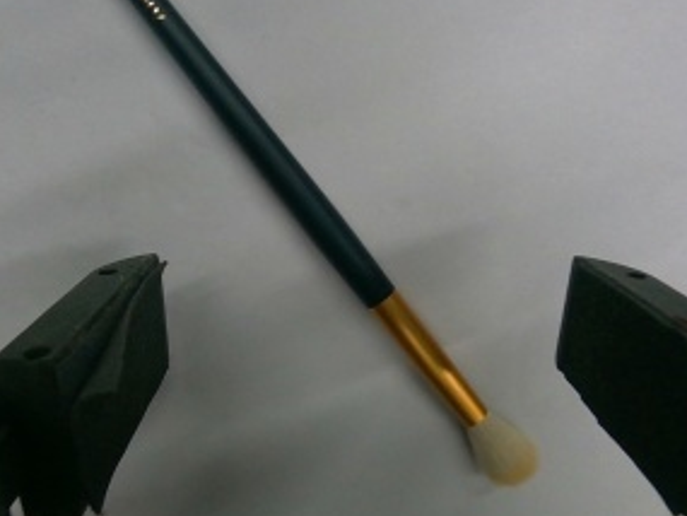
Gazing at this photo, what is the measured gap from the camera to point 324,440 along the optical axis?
0.12 meters

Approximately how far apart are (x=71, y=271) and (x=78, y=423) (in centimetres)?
5.4

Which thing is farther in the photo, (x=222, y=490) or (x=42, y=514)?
(x=222, y=490)

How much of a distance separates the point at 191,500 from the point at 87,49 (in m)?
0.10

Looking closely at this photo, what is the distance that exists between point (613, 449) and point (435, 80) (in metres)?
0.10

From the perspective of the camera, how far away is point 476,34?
0.394 ft

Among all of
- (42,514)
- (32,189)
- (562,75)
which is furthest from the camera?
(562,75)

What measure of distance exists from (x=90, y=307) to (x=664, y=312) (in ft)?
0.26

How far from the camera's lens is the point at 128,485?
11.1 centimetres

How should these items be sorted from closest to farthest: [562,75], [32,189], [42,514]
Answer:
[42,514], [32,189], [562,75]

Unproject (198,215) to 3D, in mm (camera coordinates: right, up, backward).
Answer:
(-31, 9, -111)

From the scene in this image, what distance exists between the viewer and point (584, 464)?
0.431 ft

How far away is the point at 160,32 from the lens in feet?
0.35

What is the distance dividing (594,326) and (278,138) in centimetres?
7.0

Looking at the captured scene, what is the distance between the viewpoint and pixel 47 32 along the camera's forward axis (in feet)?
0.34

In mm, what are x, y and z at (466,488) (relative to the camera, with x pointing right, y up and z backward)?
(29, -55, -126)

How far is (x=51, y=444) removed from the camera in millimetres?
61

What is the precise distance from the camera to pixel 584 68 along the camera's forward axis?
126mm

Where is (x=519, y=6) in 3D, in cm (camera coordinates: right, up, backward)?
(4.0, 5.8, -12.2)

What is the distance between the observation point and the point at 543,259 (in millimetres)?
126

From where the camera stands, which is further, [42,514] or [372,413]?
[372,413]

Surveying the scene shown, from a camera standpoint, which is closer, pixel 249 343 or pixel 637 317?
pixel 637 317

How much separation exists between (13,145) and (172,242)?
1.46 inches
